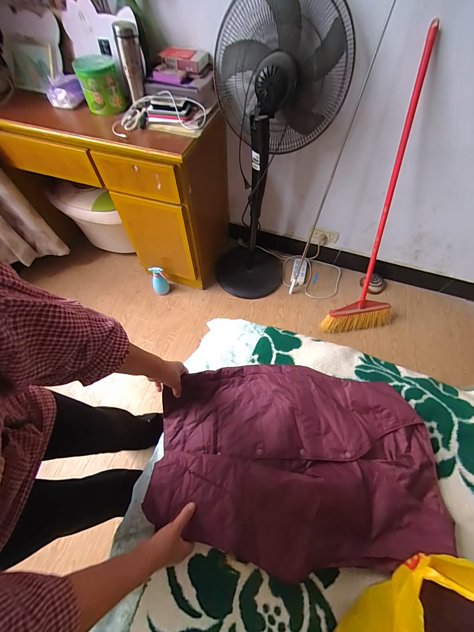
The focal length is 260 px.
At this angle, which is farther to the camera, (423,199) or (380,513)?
(423,199)

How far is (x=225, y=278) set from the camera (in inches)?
59.75

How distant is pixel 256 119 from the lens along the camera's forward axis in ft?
2.941

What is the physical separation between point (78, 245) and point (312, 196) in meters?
1.331

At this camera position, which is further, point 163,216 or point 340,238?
point 340,238

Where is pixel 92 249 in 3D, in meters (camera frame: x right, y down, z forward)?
(-0.871, -0.400, 1.579)

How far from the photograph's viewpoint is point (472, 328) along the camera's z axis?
138.4 cm

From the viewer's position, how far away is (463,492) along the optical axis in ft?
1.876

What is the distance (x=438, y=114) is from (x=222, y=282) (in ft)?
3.630

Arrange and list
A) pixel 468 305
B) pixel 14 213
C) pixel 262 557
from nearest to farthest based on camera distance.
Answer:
pixel 262 557 → pixel 14 213 → pixel 468 305

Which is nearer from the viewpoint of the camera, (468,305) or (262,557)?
(262,557)

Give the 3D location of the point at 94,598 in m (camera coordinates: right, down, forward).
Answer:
(-0.201, 0.399, 0.369)

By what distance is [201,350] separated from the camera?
32.09 inches

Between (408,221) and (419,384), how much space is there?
2.802 ft

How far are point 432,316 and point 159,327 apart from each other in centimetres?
147.3

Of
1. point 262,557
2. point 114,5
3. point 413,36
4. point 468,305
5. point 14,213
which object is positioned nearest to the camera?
point 262,557

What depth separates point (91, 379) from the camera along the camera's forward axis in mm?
433

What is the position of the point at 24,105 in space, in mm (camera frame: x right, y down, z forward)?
(-849, -841, 1046)

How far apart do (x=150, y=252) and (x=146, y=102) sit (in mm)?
604

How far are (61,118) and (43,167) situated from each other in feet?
0.648

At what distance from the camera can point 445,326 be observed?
1.389m

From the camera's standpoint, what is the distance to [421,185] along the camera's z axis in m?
1.075

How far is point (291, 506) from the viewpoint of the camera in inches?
19.91
